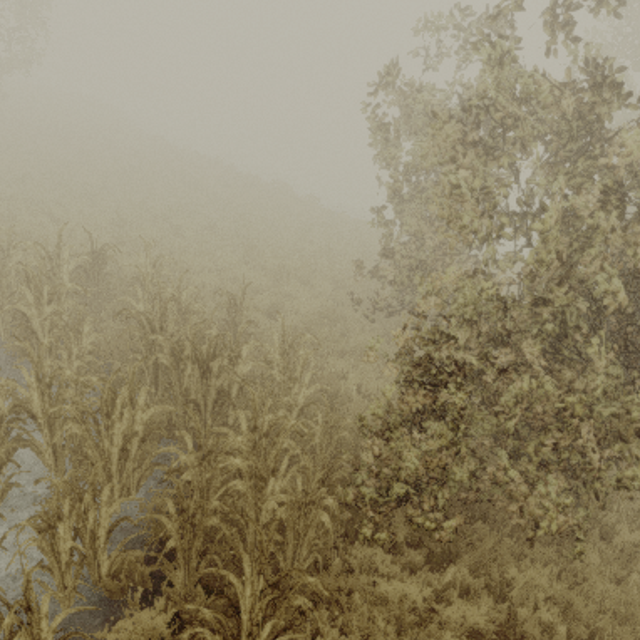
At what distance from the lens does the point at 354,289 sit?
1379 cm

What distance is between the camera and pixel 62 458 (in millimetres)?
6394

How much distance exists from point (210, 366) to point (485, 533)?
406 centimetres

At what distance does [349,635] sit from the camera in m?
4.73

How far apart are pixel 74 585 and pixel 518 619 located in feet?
14.7

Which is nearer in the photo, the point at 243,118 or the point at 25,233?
the point at 25,233

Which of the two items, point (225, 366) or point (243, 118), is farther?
point (243, 118)

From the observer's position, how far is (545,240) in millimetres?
5212

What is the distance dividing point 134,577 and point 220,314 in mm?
6053

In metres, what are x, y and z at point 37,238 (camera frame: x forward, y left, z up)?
(13.34, 6.77, 1.87)

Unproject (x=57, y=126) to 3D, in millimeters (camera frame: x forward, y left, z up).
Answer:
(28979, 13309, 9627)

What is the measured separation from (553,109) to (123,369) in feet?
22.4

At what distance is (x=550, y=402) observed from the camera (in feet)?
18.3

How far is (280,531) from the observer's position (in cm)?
547

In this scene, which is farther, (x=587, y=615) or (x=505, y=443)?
(x=505, y=443)

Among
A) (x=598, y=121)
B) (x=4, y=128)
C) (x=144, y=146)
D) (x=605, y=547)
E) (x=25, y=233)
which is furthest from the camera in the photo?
(x=144, y=146)

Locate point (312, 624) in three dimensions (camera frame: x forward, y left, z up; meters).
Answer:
(4.94, 0.07, -2.99)

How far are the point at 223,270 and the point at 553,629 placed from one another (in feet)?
36.1

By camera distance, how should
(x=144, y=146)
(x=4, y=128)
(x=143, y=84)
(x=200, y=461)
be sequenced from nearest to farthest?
(x=200, y=461) → (x=4, y=128) → (x=144, y=146) → (x=143, y=84)
